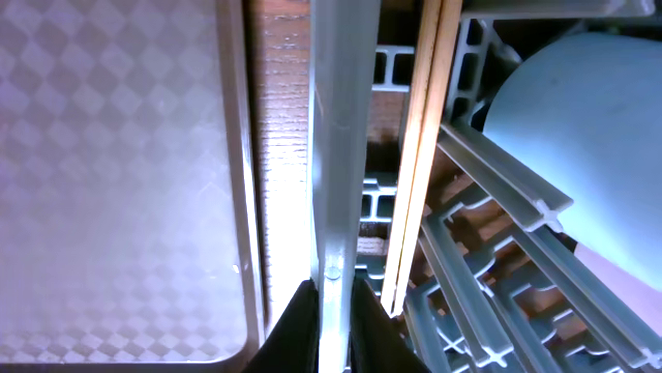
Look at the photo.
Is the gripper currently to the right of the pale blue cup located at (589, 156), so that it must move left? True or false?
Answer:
false
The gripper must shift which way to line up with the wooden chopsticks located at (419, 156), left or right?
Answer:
right
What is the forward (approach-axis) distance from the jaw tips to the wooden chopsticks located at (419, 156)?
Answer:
7.1 cm
